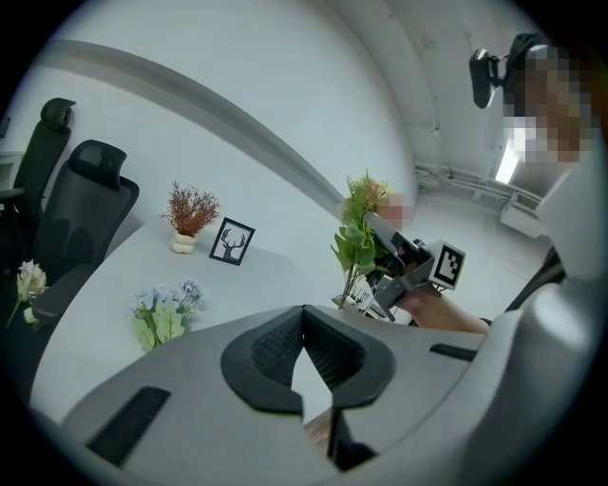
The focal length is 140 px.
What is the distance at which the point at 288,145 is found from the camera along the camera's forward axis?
78.0 centimetres

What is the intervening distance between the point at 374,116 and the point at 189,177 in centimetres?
168.7

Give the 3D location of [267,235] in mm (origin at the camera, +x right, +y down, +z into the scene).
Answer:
(-266, -30, 1081)

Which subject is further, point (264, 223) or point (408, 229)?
point (408, 229)

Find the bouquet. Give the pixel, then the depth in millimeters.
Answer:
(366, 226), 209 millimeters

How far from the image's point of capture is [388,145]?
1.348 metres

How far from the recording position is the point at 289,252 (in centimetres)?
126.0

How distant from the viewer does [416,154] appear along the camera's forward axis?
176.3 cm

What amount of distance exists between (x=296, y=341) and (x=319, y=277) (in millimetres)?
1622

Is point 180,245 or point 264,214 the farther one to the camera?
point 264,214

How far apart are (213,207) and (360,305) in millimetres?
2517

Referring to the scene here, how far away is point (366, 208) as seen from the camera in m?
0.211

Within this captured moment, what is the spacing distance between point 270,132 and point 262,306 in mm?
887

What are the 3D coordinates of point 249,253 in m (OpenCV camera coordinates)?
(-0.338, 0.092, 0.888)

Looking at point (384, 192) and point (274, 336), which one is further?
point (384, 192)

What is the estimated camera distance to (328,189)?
1.218 metres

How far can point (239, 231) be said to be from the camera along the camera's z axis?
623 millimetres

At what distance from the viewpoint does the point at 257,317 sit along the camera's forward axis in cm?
8.5
